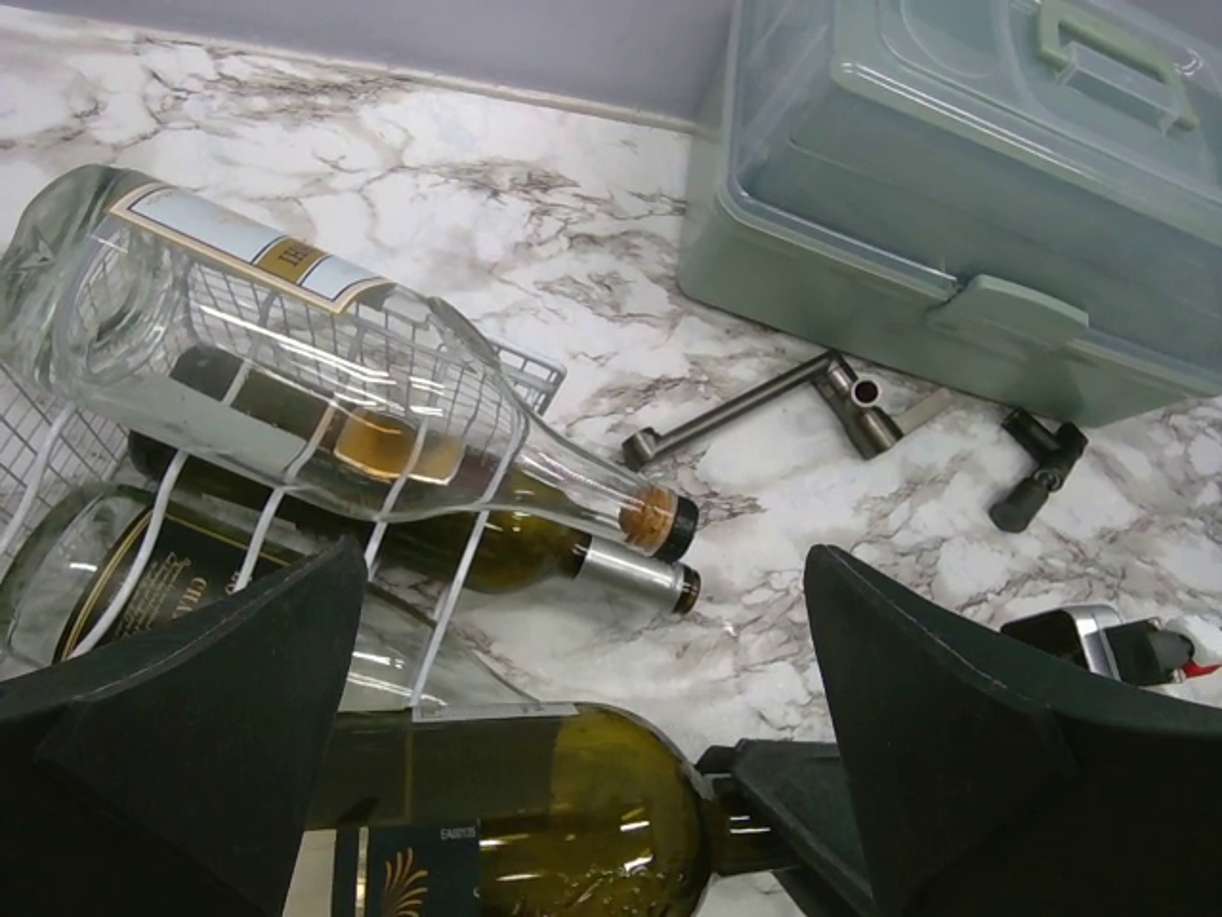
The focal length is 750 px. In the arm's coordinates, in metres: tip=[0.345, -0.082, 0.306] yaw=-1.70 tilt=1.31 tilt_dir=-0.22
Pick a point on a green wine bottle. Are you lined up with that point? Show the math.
Green wine bottle: pixel (541, 807)
Spot straight below the gripper: (443, 704)
Gap right in the picture ≈ 0.008 m
Gap up in the picture ≈ -0.044 m
Picture right, in the arm's axes = (cos(yaw), sin(yaw)) = (cos(-1.70), sin(-1.70)) = (-0.129, -0.992)
Picture up, in the arm's axes = (-sin(yaw), cos(yaw)) = (0.992, -0.129)
Move = gap right × picture right + gap up × picture up = 0.008 × (-0.129, -0.992) + (-0.044) × (0.992, -0.129) = (-0.045, -0.002) m
Goal = tip + move = (0.345, -0.082) + (-0.045, -0.002) = (0.300, -0.084) m
Length of the move = √((-0.045)² + (-0.002)²) = 0.045 m
Lined up (within 0.02 m)? 0.045 ≥ 0.02, so no
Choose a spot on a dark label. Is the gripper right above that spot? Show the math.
Dark label: pixel (417, 870)
Spot straight below the gripper: (443, 704)
Gap right in the picture ≈ -0.022 m
Gap up in the picture ≈ -0.058 m
Picture right, in the arm's axes = (cos(yaw), sin(yaw)) = (cos(-1.70), sin(-1.70)) = (-0.129, -0.992)
Picture up, in the arm's axes = (-sin(yaw), cos(yaw)) = (0.992, -0.129)
Move = gap right × picture right + gap up × picture up = -0.022 × (-0.129, -0.992) + (-0.058) × (0.992, -0.129) = (-0.055, 0.029) m
Goal = tip + move = (0.345, -0.082) + (-0.055, 0.029) = (0.290, -0.053) m
Length of the move = √((-0.055)² + 0.029²) = 0.062 m
Lined up (within 0.02 m)? 0.062 ≥ 0.02, so no
